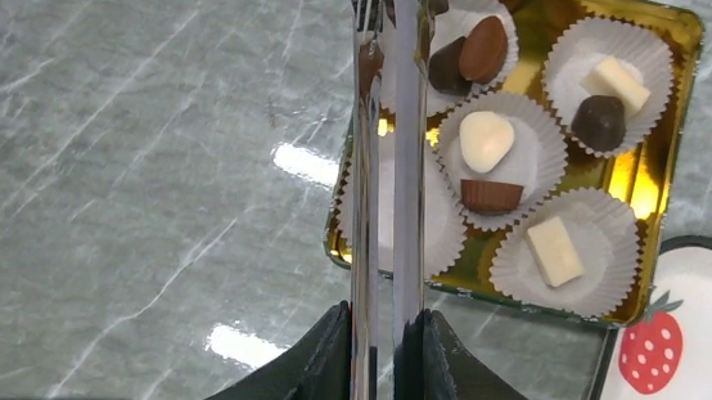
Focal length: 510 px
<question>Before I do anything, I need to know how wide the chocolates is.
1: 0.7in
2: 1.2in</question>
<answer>2: 1.2in</answer>
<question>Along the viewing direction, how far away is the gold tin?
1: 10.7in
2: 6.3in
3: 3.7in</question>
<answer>1: 10.7in</answer>
